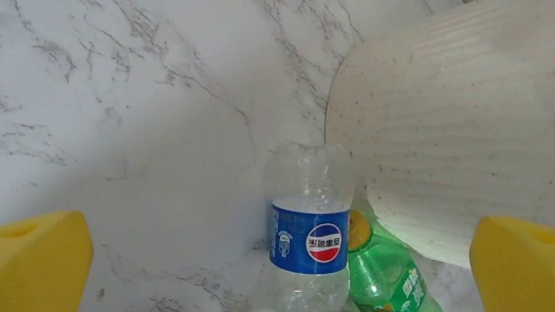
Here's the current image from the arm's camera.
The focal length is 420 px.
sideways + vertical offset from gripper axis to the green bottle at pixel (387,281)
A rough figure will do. right 9 cm, then down 21 cm
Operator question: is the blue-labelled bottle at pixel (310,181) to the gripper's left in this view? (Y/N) N
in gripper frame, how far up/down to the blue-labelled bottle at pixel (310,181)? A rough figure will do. down 11 cm
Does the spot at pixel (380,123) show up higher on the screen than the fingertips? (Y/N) Y
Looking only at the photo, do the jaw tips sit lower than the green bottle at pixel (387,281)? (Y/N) N
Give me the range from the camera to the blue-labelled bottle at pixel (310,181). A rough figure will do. ~28 cm
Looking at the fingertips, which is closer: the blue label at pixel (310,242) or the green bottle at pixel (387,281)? the blue label
